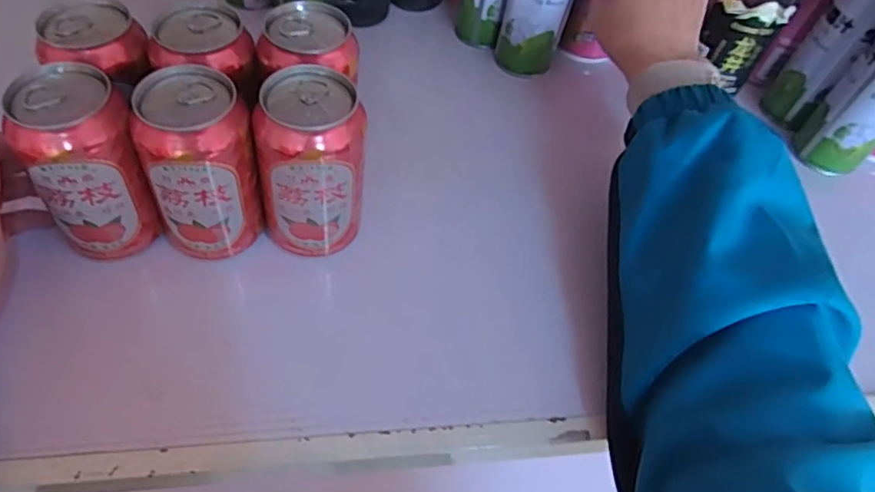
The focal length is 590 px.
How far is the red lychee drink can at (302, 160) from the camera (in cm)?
35.8
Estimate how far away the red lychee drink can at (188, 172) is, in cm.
35.0
